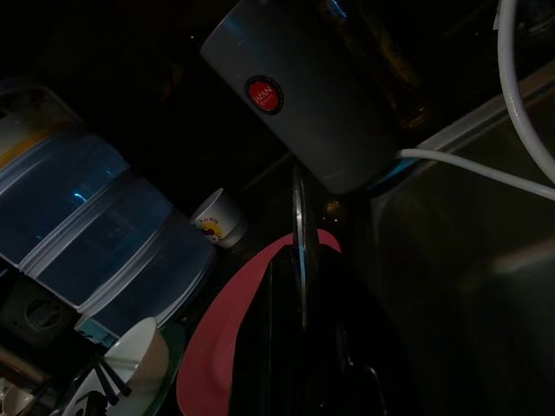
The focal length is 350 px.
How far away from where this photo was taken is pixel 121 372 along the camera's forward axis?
0.426 metres

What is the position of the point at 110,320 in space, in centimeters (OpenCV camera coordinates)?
(-26.2, 18.3, 53.5)

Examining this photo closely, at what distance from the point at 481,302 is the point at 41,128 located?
651mm

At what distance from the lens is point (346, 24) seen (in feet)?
1.278

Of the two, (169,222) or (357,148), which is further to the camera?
(169,222)

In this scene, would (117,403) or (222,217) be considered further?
(222,217)

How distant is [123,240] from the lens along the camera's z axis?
0.549 m

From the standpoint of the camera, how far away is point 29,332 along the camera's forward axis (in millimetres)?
764

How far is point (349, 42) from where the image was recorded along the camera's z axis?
0.393m

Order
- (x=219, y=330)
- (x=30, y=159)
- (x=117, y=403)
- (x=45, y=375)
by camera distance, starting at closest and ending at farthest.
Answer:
(x=117, y=403), (x=219, y=330), (x=30, y=159), (x=45, y=375)

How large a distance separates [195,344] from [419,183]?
1.046 feet

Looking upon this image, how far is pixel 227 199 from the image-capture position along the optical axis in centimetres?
59.1

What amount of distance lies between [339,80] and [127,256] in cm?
40.8

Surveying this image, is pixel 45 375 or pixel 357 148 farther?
pixel 45 375

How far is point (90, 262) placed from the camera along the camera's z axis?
52.8 cm

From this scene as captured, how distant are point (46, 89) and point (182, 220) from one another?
293mm

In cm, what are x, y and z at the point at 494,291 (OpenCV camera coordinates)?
(26.5, 10.9, 42.2)

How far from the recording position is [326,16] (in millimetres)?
385

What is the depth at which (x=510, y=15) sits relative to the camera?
267mm

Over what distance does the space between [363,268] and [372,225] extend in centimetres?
6.7

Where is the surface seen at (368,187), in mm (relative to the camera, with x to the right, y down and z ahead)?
(114, -19, 438)

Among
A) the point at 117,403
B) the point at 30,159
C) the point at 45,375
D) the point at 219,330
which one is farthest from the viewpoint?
the point at 45,375

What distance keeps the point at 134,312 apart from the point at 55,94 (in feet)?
1.219
